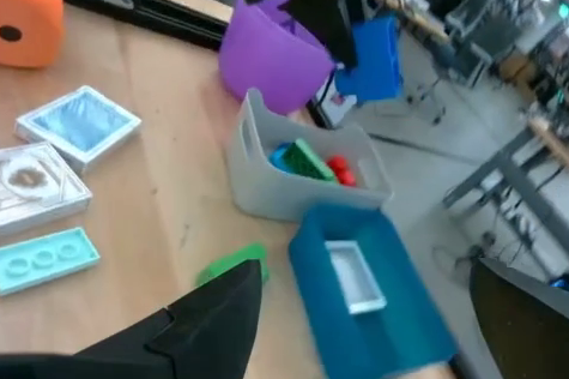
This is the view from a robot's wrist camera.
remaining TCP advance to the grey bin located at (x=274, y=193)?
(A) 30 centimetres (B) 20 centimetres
(A) 30 centimetres
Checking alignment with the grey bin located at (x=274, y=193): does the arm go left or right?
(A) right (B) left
(B) left
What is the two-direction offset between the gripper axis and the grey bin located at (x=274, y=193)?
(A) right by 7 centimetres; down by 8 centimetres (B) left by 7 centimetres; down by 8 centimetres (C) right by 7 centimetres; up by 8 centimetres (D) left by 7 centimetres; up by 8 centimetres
(B) left by 7 centimetres; down by 8 centimetres
